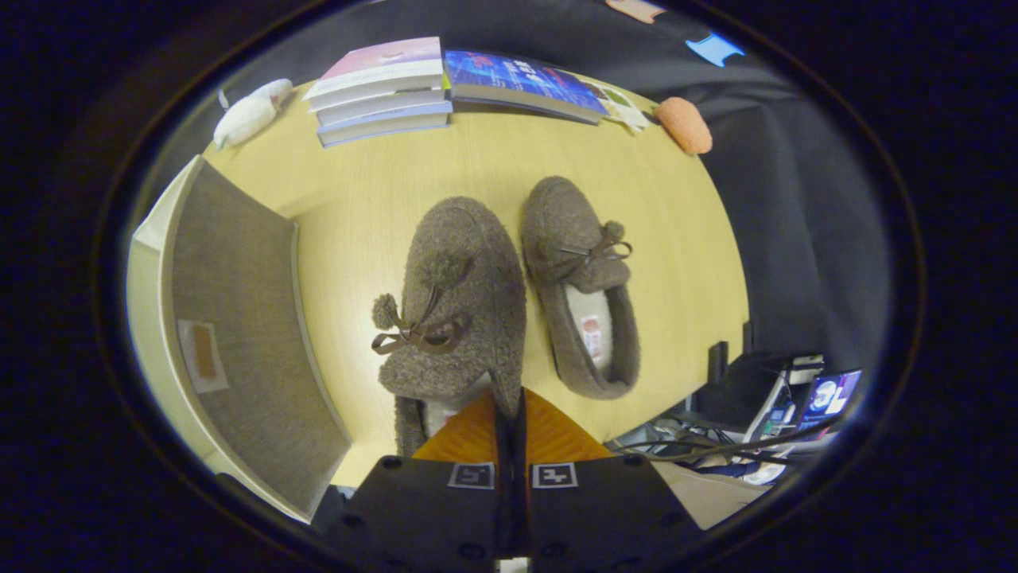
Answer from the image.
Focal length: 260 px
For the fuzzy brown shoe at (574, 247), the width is 79mm.
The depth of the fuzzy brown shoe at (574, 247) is 199mm.
